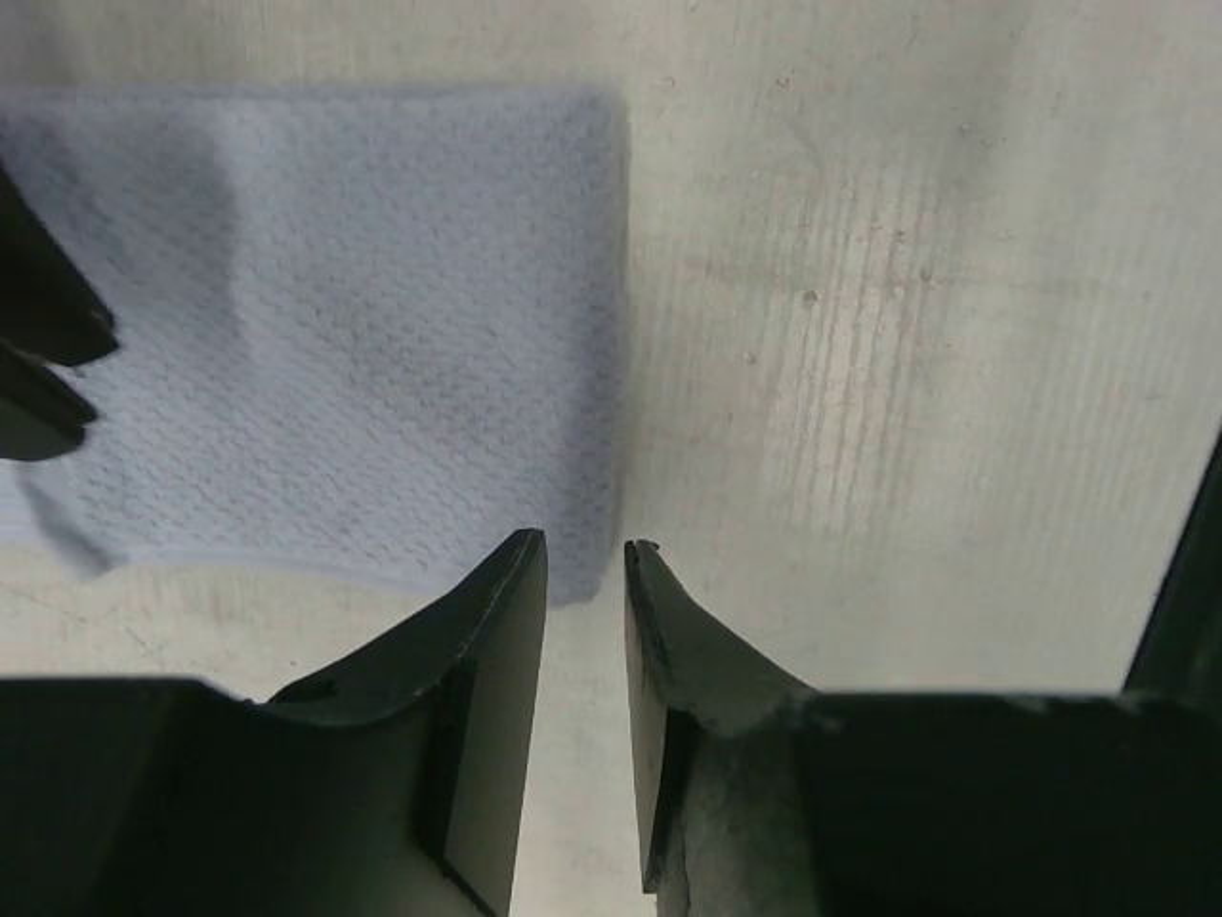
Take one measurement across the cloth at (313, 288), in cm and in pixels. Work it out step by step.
True size ≈ 12.7 cm
Edges: (313, 90), (313, 568)
Size in pixels = 568 − 90 = 478 px
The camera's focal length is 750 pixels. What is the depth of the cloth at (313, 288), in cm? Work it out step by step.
Depth = focal length × true size ÷ size in pixels = 750 × 12.7 ÷ 478 = 19.9 cm
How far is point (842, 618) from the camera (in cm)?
20.9
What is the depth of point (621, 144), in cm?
17.6
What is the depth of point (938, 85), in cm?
16.7
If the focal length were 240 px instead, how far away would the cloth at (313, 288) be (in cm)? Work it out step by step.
Depth = focal length × true size ÷ size in pixels = 240 × 12.7 ÷ 478 = 6.4 cm
